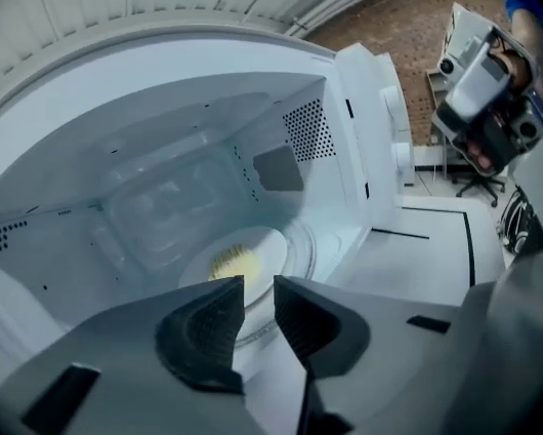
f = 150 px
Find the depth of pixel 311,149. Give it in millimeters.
179 mm
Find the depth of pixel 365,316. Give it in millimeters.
57 mm
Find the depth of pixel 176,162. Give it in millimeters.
255 mm
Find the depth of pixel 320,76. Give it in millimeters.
107 mm
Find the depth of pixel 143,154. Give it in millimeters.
181 mm
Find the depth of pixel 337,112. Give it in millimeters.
130 mm
